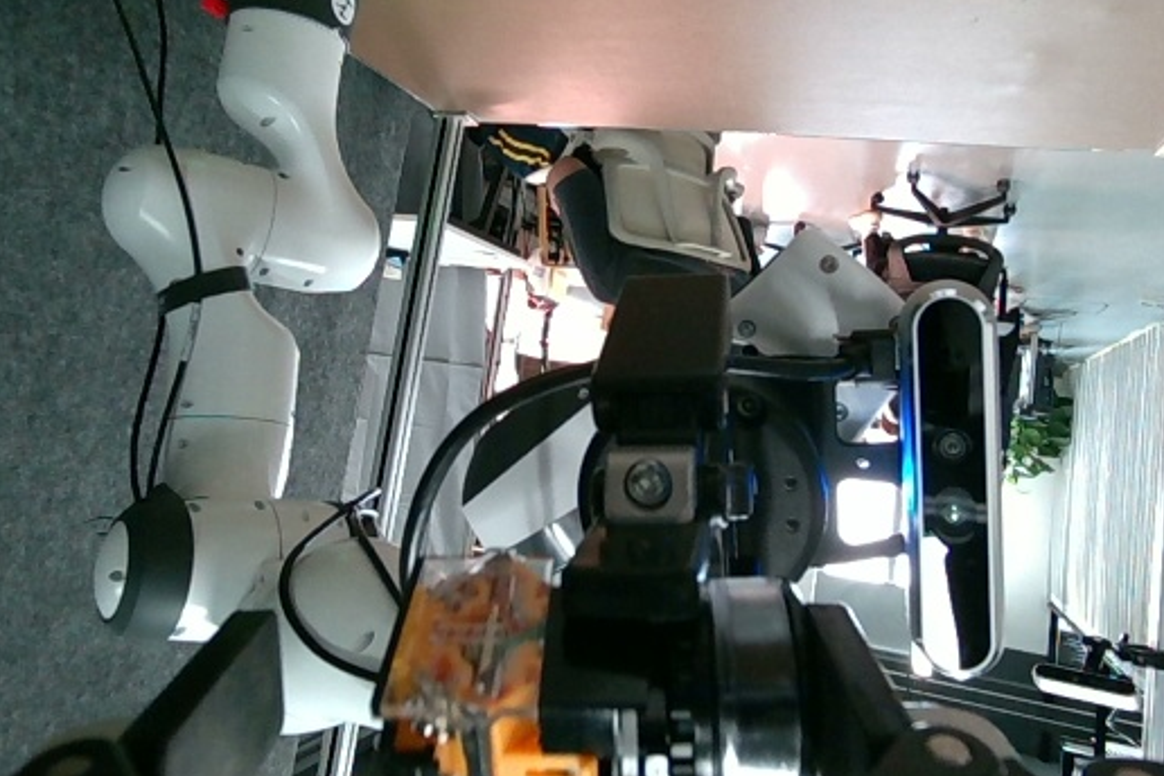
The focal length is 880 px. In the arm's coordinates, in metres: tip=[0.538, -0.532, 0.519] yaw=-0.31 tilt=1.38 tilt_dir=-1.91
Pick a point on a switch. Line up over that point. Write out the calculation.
Switch: at (472, 648)
Spot straight below the gripper: (550, 573)
Offset right in the picture ~ -0.011 m
Offset up in the picture ~ 0.014 m (measured parallel to the ground, though from here the point appears below the landing spot)
Picture right, in the arm's axes = (cos(yaw), sin(yaw)) = (cos(-0.31), sin(-0.31)) = (0.952, -0.305)
Picture up, in the arm's axes = (-sin(yaw), cos(yaw)) = (0.305, 0.952)
Move = offset right * picture right + offset up * picture up = -0.011 * (0.952, -0.305) + 0.014 * (0.305, 0.952) = (-0.006, 0.017) m
Goal = tip + move = (0.538, -0.532) + (-0.006, 0.017) = (0.532, -0.515) m
Distance to move = sqrt((-0.006)**2 + 0.017**2) = 0.018 m
Lined up before moving (within 0.02 m)? 0.018 < 0.02, so yes
